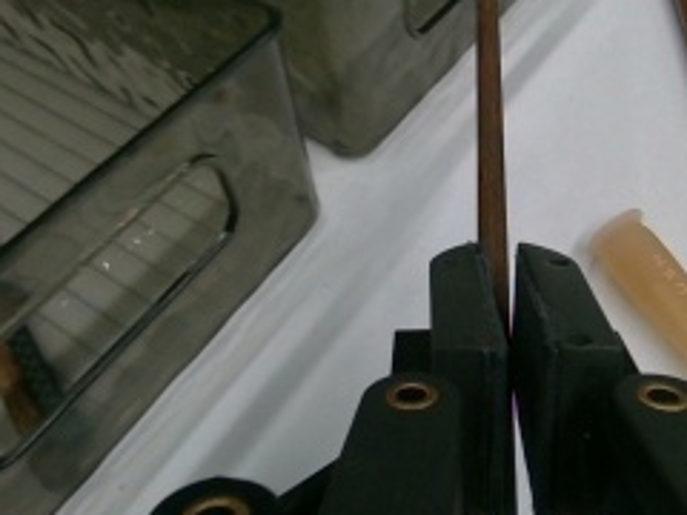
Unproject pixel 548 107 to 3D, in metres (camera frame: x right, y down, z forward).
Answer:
(0.080, -0.058, 0.231)

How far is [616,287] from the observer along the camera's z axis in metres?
0.185

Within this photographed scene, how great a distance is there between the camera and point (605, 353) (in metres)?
0.070

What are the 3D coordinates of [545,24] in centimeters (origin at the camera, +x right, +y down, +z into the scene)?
(8.8, -10.2, 25.9)

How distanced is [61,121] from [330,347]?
14.5 centimetres

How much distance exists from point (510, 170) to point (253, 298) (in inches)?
3.90

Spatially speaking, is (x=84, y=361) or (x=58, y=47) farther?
(x=58, y=47)

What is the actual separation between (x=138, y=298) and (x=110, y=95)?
0.098 metres

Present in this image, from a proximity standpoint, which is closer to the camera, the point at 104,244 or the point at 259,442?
the point at 104,244

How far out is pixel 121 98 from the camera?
25.4cm

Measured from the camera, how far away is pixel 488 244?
10.1 cm

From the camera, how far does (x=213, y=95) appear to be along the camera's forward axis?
0.146m

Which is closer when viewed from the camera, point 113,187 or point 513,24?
point 113,187

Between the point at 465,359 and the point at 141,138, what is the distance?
91 millimetres

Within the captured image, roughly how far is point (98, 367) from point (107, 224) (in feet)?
0.131

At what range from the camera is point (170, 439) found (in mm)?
179

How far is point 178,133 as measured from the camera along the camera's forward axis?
0.142m

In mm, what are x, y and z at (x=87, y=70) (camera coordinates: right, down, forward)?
(-97, -72, 256)

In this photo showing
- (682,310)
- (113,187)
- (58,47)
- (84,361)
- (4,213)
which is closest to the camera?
(113,187)

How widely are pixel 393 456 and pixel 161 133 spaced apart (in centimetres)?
10.0

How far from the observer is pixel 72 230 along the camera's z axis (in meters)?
0.131

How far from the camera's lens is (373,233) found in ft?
0.684

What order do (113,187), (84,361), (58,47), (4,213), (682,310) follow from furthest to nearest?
1. (58,47)
2. (4,213)
3. (84,361)
4. (682,310)
5. (113,187)
